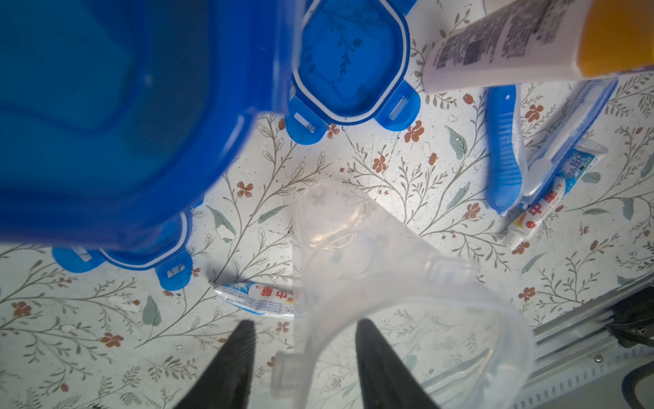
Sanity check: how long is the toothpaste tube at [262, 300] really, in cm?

7.3 cm.

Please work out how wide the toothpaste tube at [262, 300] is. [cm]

2.8 cm.

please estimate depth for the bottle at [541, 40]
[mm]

88 mm.

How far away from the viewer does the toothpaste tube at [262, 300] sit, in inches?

8.5 in.

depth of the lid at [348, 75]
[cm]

16.1 cm.

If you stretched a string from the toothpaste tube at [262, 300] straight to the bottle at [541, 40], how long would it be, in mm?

237 mm.

